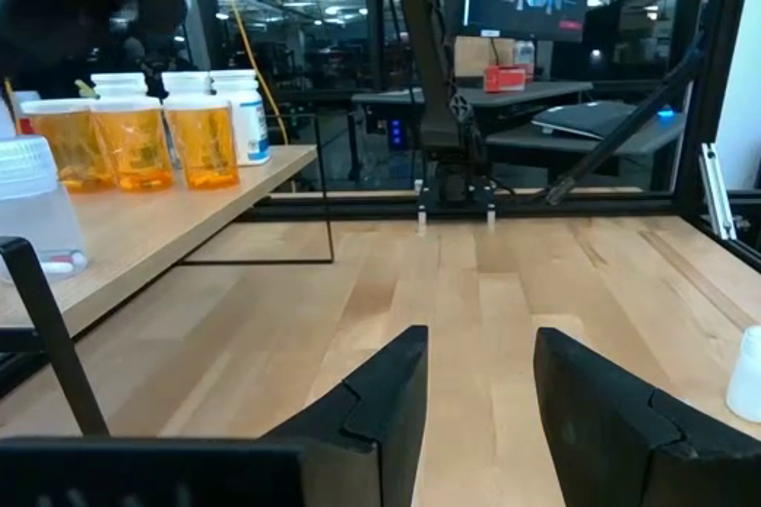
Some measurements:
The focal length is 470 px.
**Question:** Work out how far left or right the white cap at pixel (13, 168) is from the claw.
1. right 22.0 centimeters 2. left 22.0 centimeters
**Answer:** 2

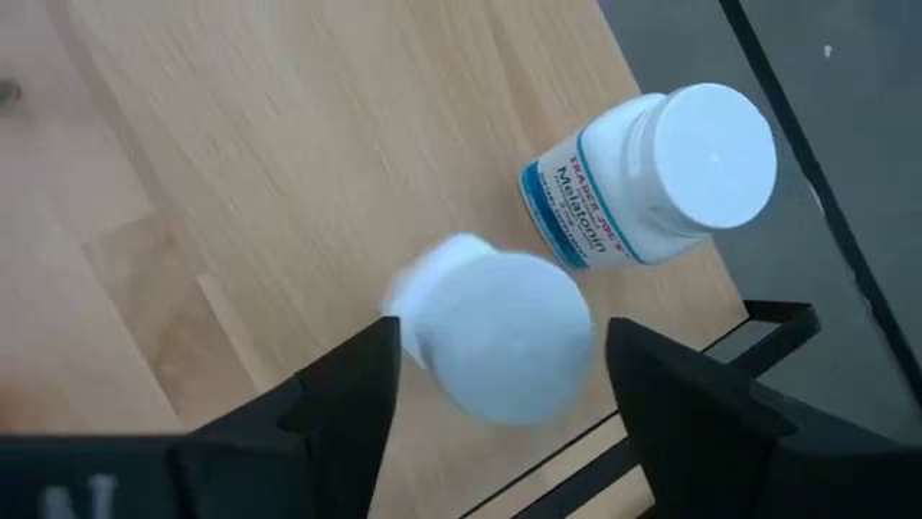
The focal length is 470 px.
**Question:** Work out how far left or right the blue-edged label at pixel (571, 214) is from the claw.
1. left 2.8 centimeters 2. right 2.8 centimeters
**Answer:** 2

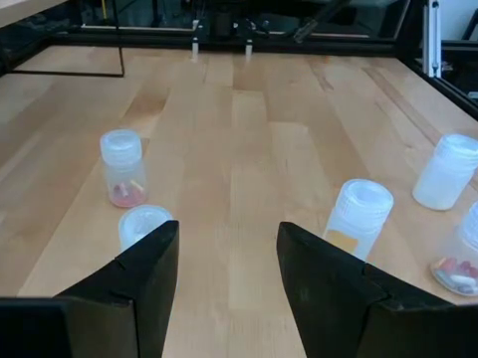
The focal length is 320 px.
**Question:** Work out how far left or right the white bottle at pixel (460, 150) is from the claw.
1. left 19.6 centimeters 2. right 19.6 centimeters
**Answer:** 2

